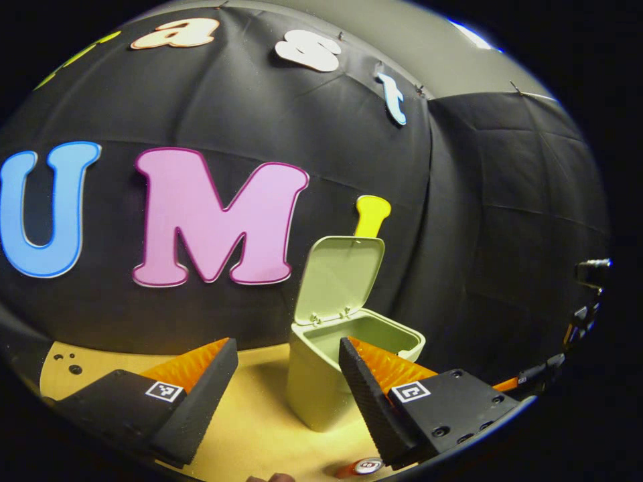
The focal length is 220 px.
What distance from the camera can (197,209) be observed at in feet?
1.07

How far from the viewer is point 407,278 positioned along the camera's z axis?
2.883ft

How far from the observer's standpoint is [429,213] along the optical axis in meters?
0.85

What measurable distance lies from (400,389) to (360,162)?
1.947 ft

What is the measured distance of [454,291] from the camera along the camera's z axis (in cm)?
80.2

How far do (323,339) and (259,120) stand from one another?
52.1cm

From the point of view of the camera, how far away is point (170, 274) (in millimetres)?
327

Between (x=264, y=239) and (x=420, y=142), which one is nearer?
(x=264, y=239)

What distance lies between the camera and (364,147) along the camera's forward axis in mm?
562

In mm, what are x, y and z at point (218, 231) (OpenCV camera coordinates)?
(-189, -21, 361)

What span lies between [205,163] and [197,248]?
18.0cm

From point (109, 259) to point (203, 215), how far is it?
0.703ft

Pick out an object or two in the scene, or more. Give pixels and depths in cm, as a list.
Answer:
- bin [323,388]: 25.6 cm

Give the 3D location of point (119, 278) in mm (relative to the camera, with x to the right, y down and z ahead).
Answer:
(-375, 80, 264)

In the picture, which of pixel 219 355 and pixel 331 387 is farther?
pixel 331 387

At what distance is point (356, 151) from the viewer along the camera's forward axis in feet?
1.79

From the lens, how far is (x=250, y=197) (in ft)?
1.25

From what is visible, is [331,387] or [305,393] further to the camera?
[305,393]
